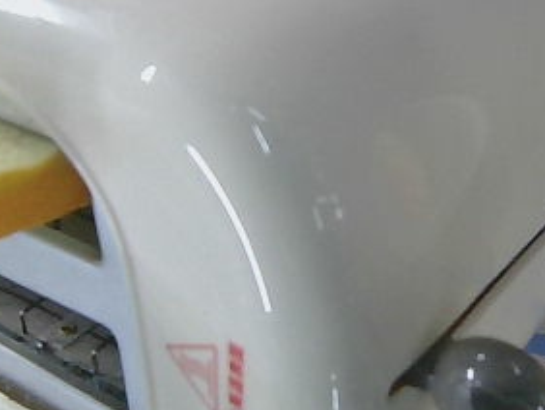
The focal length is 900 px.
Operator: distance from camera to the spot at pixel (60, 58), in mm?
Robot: ~157 mm
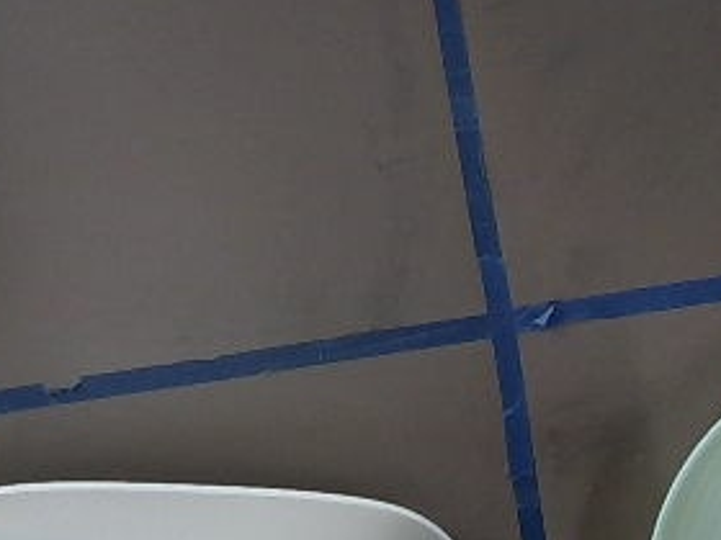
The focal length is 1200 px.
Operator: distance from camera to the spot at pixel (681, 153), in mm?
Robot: ~456 mm
